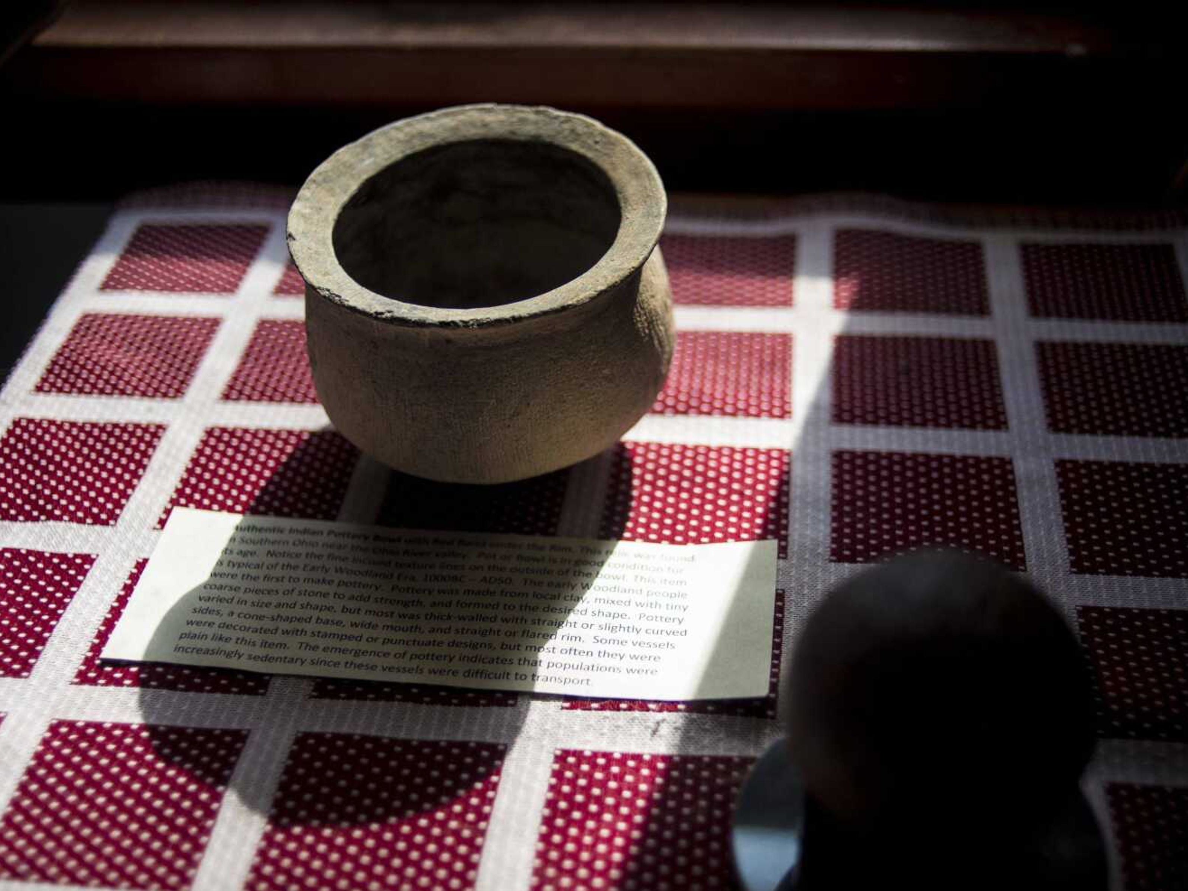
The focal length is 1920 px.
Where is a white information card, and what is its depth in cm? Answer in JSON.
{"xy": [457, 607], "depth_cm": 48.8}
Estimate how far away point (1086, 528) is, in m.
0.498
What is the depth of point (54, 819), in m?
0.449
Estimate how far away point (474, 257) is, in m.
0.541
